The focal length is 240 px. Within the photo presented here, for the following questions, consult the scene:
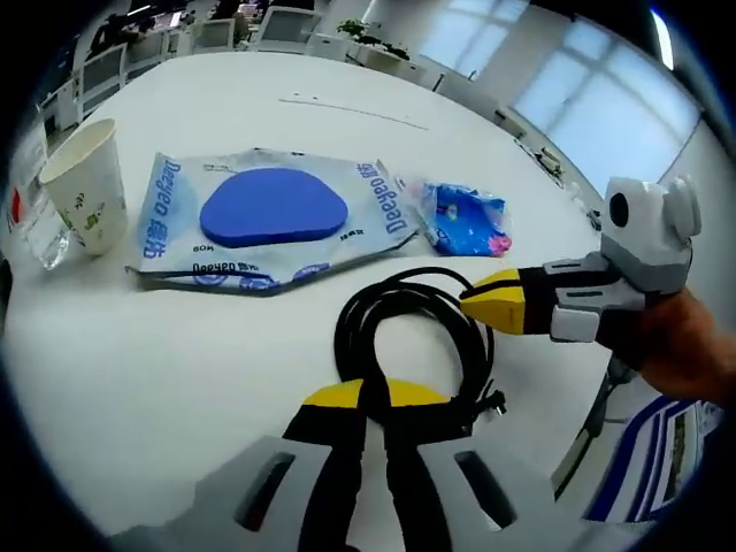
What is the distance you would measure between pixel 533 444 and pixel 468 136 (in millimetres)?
671

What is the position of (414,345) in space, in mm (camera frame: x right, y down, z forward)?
(26, 47, 153)

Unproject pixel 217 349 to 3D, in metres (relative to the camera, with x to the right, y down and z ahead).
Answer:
(-0.084, 0.040, 0.106)

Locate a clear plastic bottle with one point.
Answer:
(35, 224)

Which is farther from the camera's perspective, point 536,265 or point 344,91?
point 344,91

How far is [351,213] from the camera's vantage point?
188 mm

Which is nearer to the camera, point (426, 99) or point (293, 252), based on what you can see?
point (293, 252)

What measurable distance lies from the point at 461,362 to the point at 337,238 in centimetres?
12.5

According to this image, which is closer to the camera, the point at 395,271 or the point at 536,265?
the point at 395,271

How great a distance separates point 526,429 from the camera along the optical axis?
0.478 ft

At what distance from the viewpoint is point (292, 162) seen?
188 mm

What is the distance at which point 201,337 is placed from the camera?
0.104 m

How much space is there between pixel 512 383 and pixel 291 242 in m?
0.207

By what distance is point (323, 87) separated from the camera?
0.375 meters

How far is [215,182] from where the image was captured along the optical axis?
14.8cm

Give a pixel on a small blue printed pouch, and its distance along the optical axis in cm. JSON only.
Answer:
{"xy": [466, 219], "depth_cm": 25.5}

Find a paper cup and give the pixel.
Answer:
(86, 184)

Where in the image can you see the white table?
[173,380]

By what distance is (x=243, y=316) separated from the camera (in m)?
0.121

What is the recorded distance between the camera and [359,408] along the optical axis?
84 mm

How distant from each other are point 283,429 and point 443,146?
0.464 metres
